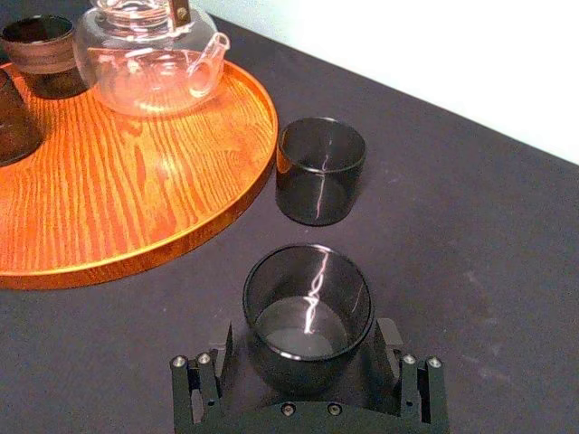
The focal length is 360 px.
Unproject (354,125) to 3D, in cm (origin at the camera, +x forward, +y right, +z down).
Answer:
(37.3, 6.6, -10.2)

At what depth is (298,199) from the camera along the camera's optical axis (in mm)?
265

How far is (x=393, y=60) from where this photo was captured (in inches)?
16.56

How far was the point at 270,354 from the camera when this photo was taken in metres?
0.17

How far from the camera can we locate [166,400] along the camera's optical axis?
7.60 inches

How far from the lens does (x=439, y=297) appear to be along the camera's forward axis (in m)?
0.24

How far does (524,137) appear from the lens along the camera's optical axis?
1.247 ft

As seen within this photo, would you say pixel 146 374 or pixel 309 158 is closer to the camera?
pixel 146 374

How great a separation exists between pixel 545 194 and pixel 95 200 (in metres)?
0.39

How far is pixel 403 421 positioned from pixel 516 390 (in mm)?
125

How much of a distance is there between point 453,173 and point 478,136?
75mm

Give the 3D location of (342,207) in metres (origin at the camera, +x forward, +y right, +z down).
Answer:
(0.272, 0.039, -0.011)

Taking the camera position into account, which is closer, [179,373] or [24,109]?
[179,373]

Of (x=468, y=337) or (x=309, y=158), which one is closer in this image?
(x=468, y=337)

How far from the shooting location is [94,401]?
0.19m

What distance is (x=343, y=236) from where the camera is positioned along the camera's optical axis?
0.28 meters

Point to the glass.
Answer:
(308, 298)

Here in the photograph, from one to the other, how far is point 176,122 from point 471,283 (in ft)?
0.99
